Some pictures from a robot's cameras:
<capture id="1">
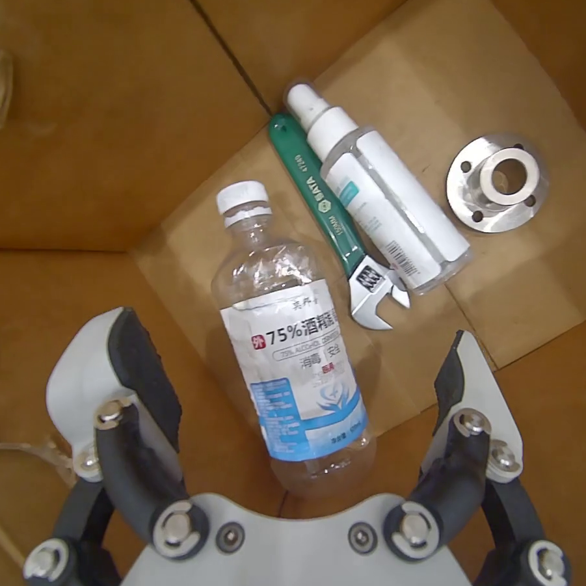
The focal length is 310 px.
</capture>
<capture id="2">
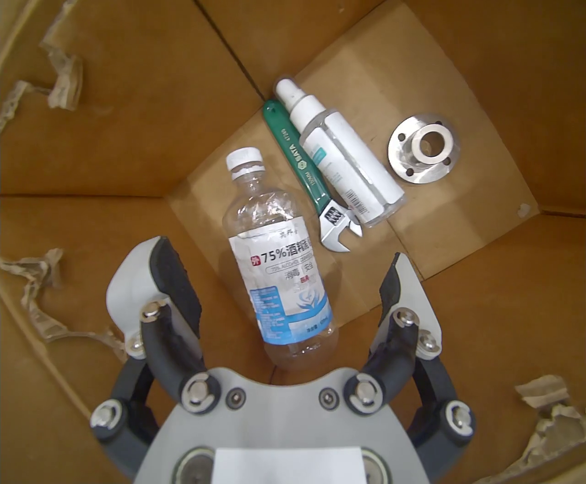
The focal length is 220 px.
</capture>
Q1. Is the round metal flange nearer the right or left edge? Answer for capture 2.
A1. Right

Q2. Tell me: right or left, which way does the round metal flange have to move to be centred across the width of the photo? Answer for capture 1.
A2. Left

